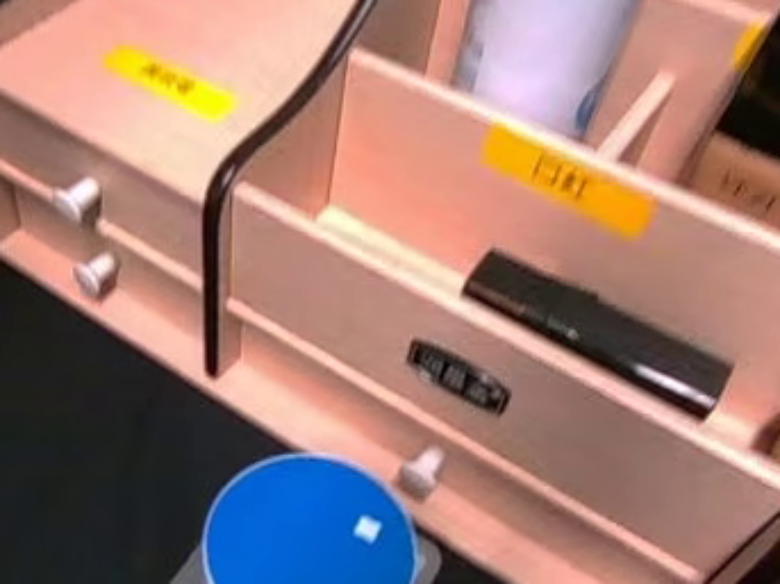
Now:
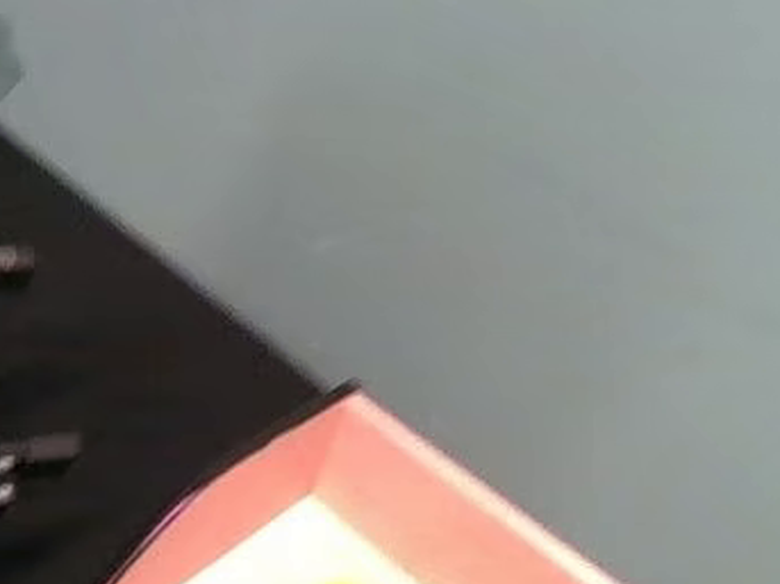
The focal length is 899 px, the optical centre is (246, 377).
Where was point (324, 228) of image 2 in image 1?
out of view
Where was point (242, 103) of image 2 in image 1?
out of view
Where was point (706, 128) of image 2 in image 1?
out of view
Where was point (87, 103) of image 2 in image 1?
out of view
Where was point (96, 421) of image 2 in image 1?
out of view
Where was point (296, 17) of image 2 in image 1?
out of view
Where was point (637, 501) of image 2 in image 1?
out of view
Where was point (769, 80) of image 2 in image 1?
out of view
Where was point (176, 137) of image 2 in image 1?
out of view
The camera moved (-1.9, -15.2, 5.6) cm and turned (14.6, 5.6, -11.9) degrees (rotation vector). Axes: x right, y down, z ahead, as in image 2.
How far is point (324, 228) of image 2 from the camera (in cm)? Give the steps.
Match in image 1: out of view, so can't triangulate
Estimated depth ≈ 53.1 cm
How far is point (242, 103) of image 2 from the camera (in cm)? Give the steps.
Match in image 1: out of view, so can't triangulate
Estimated depth ≈ 54.2 cm
